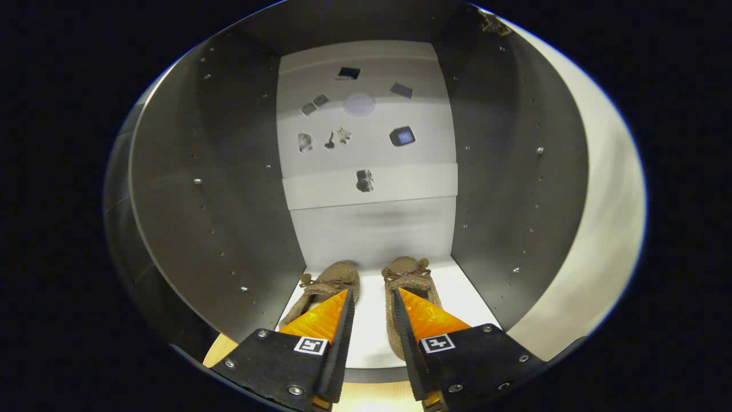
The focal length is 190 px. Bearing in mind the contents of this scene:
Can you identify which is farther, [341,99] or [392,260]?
[392,260]

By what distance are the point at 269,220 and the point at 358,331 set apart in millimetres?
236

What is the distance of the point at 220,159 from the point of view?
15.6 centimetres

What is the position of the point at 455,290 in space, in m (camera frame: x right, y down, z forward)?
(0.146, 0.154, 0.276)

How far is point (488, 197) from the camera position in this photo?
23.1 cm

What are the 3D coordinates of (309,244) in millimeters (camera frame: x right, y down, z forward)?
(-130, 75, 372)

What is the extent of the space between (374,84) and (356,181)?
22.5 cm

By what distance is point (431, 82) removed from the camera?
0.879 feet

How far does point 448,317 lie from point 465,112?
1.053 feet

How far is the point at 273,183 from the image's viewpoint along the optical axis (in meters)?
0.290

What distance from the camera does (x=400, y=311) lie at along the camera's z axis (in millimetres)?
105

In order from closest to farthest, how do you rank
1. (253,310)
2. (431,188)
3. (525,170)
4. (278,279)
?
(525,170)
(253,310)
(278,279)
(431,188)

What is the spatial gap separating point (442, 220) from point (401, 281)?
0.612 ft

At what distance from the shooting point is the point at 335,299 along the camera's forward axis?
0.125 m

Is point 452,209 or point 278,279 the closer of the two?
point 278,279

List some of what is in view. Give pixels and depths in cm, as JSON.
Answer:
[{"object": "white shelf", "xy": [372, 332], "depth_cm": 21.0}, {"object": "open shoe cabinet", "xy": [514, 171], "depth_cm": 16.3}]

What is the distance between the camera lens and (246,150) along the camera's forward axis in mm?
209

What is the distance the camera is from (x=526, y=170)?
141mm
